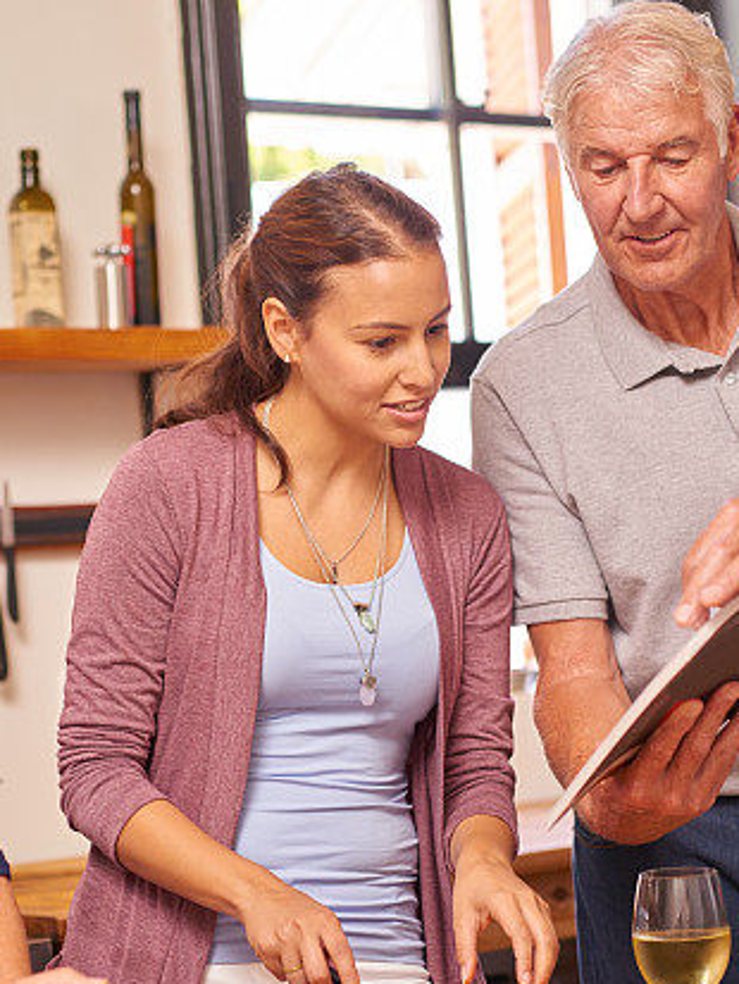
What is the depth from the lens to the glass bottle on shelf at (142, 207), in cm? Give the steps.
Edges: (130, 89), (144, 326)
True span across the line of sight ≈ 37.5 cm
Span in the image = √((144 - 130)² + (326 - 89)²) = 237 px
Focal length ≈ 1930 px
Distance = focal length · true span / span in the image = 1930 · 37.5 / 237 = 305.4 cm
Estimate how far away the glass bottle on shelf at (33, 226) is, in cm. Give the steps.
Edges: (30, 147), (40, 327)
True span across the line of sight ≈ 27.5 cm
Span in the image = √((40 - 30)² + (327 - 147)²) = 180 px
Distance = focal length · true span / span in the image = 1930 · 27.5 / 180 = 294.9 cm
